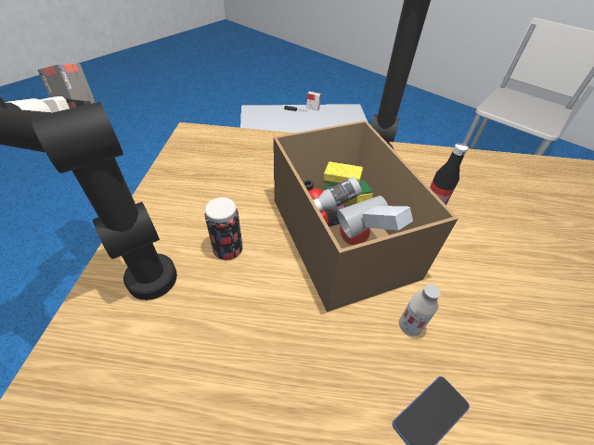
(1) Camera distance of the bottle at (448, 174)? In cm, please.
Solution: 85.2 centimetres
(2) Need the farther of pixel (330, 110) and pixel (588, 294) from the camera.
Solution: Pixel (330, 110)
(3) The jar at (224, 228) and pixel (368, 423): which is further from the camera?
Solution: The jar at (224, 228)
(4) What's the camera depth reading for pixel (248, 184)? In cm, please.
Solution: 103.5 centimetres
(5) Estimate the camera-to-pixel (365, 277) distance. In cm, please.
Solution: 70.0 centimetres
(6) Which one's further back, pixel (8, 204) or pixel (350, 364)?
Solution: Pixel (8, 204)
